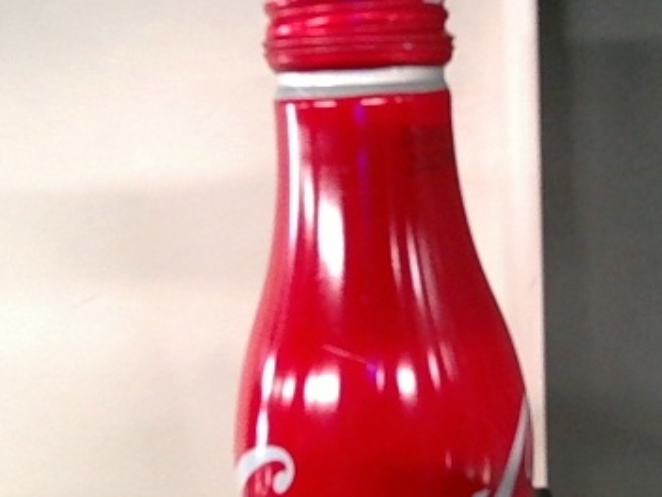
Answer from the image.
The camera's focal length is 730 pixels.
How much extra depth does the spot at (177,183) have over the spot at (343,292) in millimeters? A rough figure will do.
approximately 135 mm
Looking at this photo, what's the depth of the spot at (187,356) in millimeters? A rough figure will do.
approximately 249 mm
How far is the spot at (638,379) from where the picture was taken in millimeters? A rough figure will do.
approximately 209 mm
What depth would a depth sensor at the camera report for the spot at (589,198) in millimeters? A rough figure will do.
approximately 204 mm
